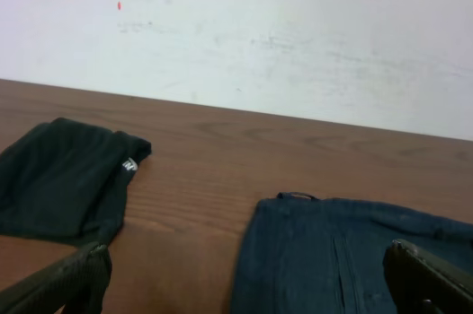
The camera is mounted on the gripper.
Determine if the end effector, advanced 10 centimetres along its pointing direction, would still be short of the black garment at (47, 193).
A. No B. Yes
B.
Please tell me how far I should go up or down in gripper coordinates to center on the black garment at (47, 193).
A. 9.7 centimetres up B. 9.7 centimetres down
B.
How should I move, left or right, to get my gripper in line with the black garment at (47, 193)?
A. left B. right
A.
